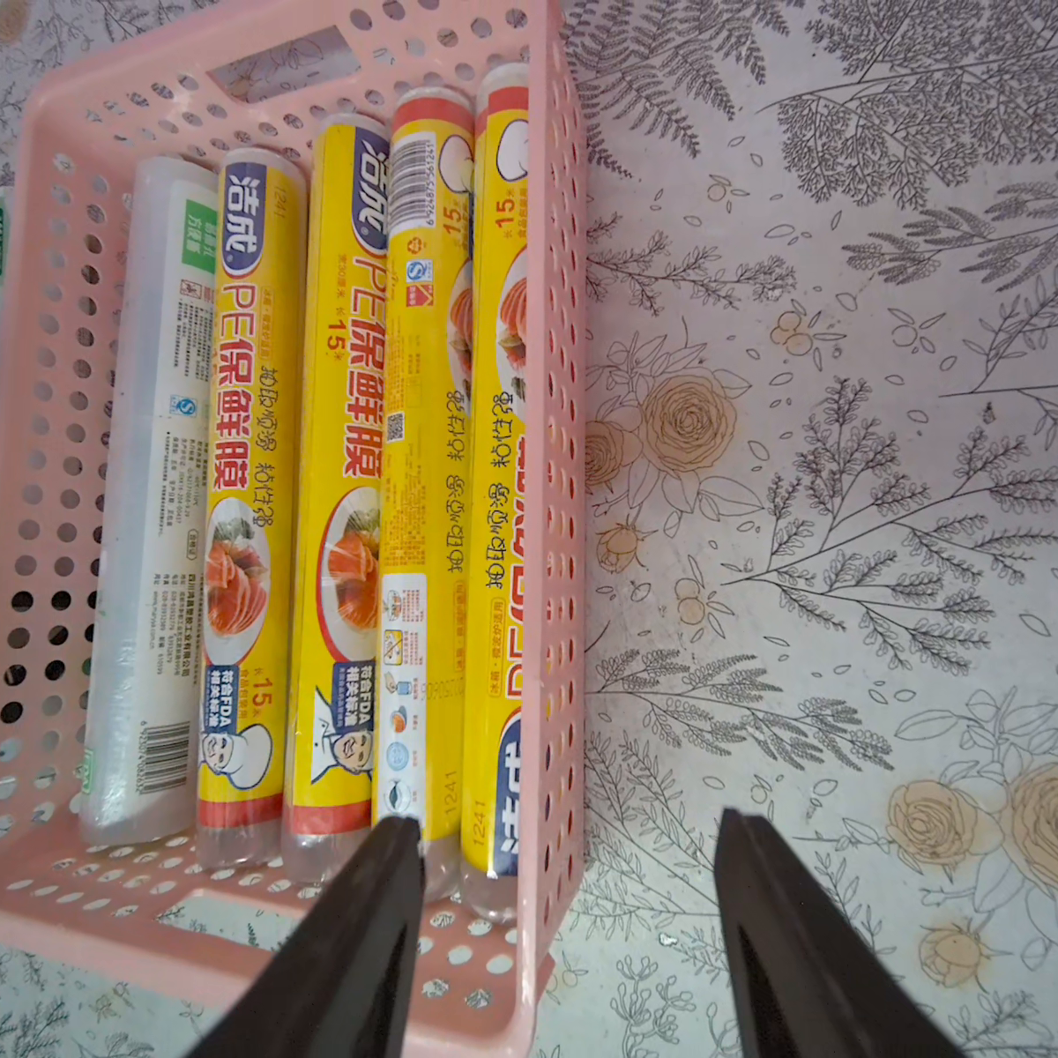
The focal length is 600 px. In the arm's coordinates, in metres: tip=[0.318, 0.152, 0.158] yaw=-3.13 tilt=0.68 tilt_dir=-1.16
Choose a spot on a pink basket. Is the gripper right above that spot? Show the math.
Pink basket: pixel (71, 901)
Spot straight below the gripper: (680, 717)
Gap right in the image ≈ -0.230 m
Gap up in the image ≈ -0.068 m
Image right, in the arm's axes = (cos(yaw), sin(yaw)) = (cos(-3.13), sin(-3.13)) = (-1.000, -0.012)
Image up, in the arm's axes = (-sin(yaw), cos(yaw)) = (0.012, -1.000)
Move = gap right · image right + gap up · image up = -0.230 · (-1.000, -0.012) + (-0.068) · (0.012, -1.000) = (0.229, 0.071) m
Target = tip + move = (0.318, 0.152) + (0.229, 0.071) = (0.547, 0.223) m
Length of the move = √(0.229² + 0.071²) = 0.240 m
Lined up (within 0.02 m)? 0.240 ≥ 0.02, so no
